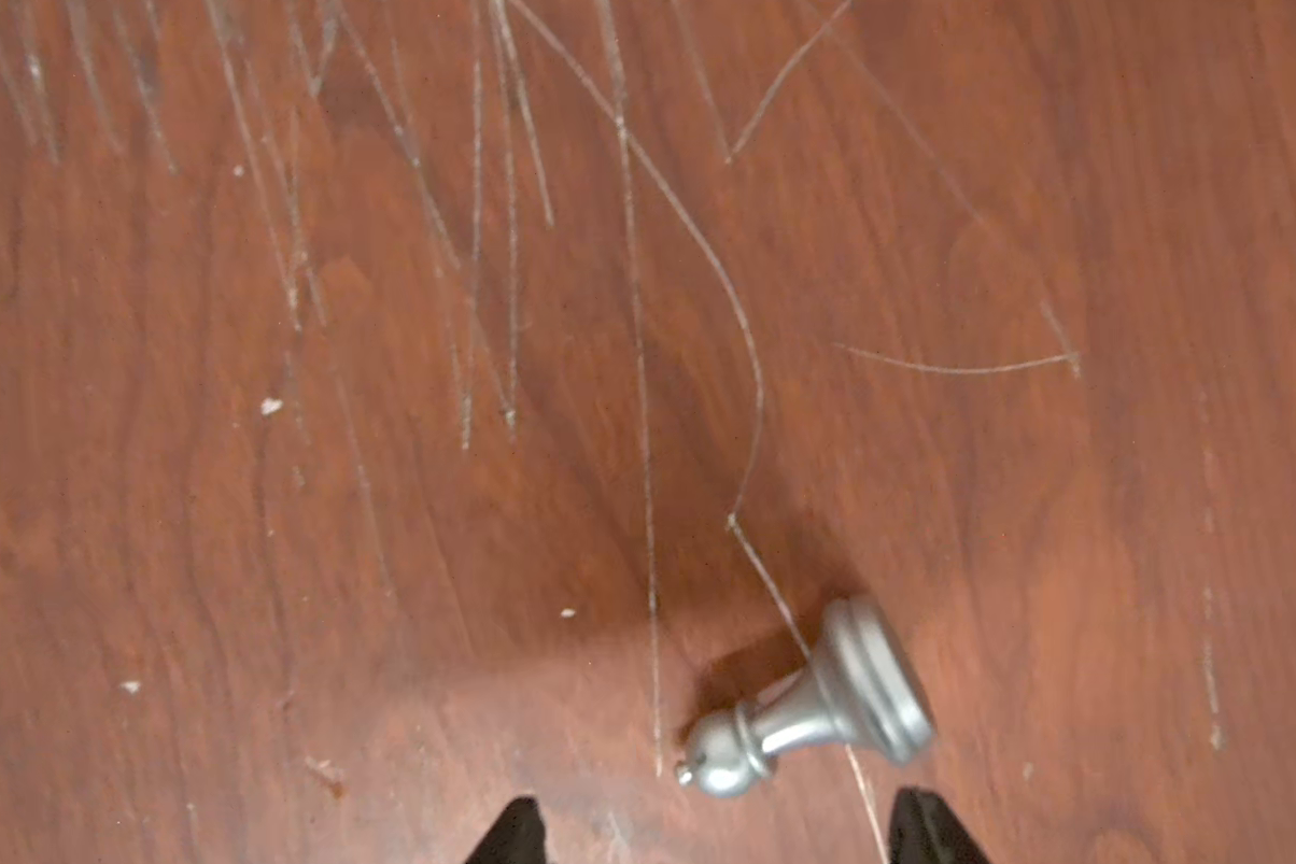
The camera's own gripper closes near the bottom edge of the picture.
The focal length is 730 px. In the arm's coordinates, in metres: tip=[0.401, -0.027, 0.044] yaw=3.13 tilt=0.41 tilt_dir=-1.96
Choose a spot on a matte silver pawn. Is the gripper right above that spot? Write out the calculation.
Matte silver pawn: pixel (855, 698)
Going straight down, the gripper lands at: (711, 740)
Gap right in the image ≈ 0.025 m
Gap up in the image ≈ 0.006 m
Image right, in the arm's axes = (cos(yaw), sin(yaw)) = (cos(3.13), sin(3.13)) = (-1.000, 0.012)
Image up, in the arm's axes = (-sin(yaw), cos(yaw)) = (-0.012, -1.000)
Move = gap right · image right + gap up · image up = 0.025 · (-1.000, 0.012) + 0.006 · (-0.012, -1.000) = (-0.025, -0.006) m
Goal = tip + move = (0.401, -0.027) + (-0.025, -0.006) = (0.376, -0.033) m
Distance to move = √((-0.025)² + (-0.006)²) = 0.026 m
Lined up (within 0.02 m)? 0.026 ≥ 0.02, so no
